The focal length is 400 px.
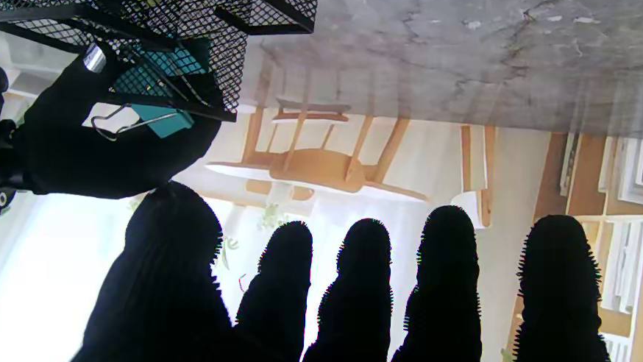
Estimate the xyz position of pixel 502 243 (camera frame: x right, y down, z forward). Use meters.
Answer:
(0.214, 0.073, 0.461)

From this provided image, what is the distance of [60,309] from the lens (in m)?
0.797

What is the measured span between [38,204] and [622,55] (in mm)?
1058

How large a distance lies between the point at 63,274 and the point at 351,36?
2.584 ft

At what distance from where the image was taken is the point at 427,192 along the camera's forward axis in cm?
52.4

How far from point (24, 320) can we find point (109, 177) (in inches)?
29.54

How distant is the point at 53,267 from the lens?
2.747 ft

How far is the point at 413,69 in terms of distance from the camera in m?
0.378

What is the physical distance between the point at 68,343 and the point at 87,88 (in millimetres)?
701

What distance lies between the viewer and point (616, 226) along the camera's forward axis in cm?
41.5

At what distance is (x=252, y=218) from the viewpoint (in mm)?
645

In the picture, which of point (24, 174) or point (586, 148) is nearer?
point (24, 174)

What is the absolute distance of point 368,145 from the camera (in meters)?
0.589

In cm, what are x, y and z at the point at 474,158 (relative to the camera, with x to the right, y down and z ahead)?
(19.9, -2.9, 51.2)

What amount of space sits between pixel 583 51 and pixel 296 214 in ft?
1.380

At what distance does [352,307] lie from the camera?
11.8 centimetres

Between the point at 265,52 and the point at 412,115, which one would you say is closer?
the point at 265,52

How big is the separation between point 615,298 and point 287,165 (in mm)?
464

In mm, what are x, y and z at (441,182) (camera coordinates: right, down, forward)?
(159, 2, 521)

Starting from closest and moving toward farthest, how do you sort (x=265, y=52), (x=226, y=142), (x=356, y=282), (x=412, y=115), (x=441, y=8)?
1. (x=356, y=282)
2. (x=441, y=8)
3. (x=265, y=52)
4. (x=412, y=115)
5. (x=226, y=142)

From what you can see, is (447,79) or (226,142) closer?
(447,79)

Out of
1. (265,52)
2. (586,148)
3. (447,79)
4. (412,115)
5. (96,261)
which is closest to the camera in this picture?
(447,79)

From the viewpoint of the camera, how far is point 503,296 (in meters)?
0.439
